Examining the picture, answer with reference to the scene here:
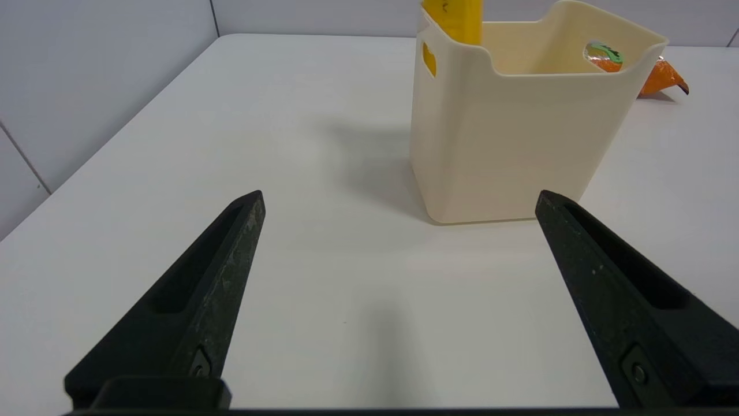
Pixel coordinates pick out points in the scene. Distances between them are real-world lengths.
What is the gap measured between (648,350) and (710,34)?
75.2cm

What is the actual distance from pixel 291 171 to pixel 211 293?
0.240 m

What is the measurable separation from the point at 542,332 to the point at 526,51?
198mm

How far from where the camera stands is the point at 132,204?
0.278 m

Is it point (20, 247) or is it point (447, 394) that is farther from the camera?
point (20, 247)

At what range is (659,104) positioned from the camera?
16.62 inches

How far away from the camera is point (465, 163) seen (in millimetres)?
223

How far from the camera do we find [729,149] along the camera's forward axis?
0.351 m

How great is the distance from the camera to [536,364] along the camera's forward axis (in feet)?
0.623

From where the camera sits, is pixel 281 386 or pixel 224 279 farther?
pixel 281 386

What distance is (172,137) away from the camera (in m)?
0.351

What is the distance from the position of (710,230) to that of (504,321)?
190 mm

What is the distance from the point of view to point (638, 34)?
0.686ft

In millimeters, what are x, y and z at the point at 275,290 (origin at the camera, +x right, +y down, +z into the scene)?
(-56, 48, 222)

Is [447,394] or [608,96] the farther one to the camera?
[608,96]

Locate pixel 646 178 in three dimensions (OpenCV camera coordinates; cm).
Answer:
(23.8, -2.8, 31.6)

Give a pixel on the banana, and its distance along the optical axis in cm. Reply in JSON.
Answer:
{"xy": [452, 18], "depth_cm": 22.1}

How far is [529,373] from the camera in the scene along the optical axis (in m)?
0.186
